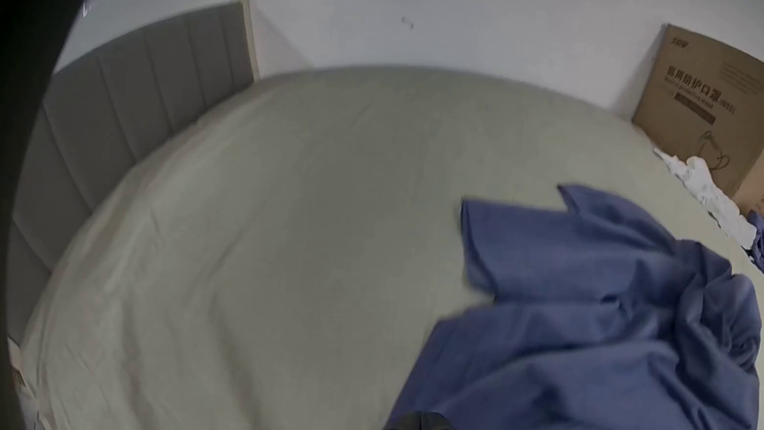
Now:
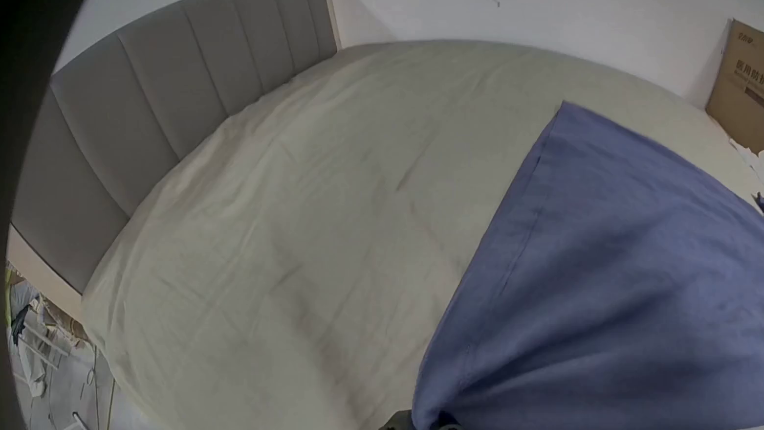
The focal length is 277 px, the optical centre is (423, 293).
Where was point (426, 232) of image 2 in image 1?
[222, 320]
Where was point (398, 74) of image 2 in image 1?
[280, 117]
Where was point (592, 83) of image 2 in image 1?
[488, 107]
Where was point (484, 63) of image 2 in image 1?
[373, 96]
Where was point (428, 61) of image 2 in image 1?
[318, 98]
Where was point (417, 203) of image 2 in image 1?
[223, 288]
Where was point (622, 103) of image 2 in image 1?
[516, 126]
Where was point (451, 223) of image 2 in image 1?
[244, 309]
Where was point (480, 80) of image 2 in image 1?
[354, 119]
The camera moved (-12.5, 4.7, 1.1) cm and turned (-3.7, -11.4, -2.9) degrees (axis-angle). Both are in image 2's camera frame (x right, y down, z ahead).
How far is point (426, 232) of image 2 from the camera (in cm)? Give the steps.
Same point in image 1: (222, 320)
Lens distortion: too large to triangulate
Estimated depth ≈ 20.3 cm
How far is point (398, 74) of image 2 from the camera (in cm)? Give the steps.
Same point in image 1: (280, 117)
Lens distortion: too large to triangulate
Estimated depth ≈ 44.2 cm
